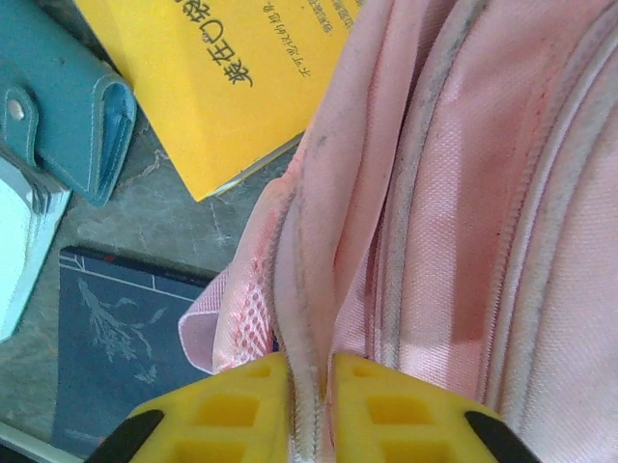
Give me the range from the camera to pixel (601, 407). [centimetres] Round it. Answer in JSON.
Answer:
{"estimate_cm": 10}
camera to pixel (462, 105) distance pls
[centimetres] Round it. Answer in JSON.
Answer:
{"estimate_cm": 11}
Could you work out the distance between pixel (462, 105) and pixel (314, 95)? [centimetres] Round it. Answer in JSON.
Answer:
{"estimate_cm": 6}
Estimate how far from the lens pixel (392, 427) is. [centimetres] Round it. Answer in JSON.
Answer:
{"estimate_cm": 6}
